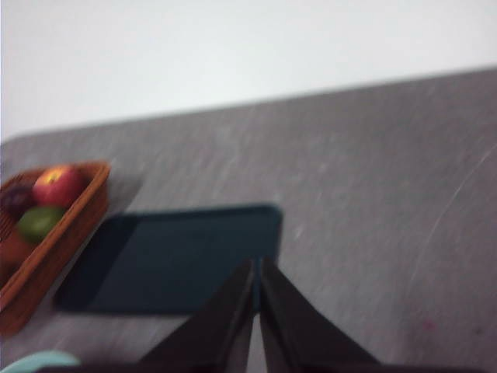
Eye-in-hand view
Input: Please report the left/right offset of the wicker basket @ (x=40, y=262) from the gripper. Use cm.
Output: left: 25.2 cm
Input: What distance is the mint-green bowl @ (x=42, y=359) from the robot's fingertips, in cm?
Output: 29.1 cm
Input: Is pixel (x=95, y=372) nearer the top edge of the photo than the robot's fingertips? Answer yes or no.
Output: no
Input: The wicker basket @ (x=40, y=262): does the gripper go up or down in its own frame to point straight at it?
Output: down
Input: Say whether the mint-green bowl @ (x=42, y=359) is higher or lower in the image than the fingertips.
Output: lower
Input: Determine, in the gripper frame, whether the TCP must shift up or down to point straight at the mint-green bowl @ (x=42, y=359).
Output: down
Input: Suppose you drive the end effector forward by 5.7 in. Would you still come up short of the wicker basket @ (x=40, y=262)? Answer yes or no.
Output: yes
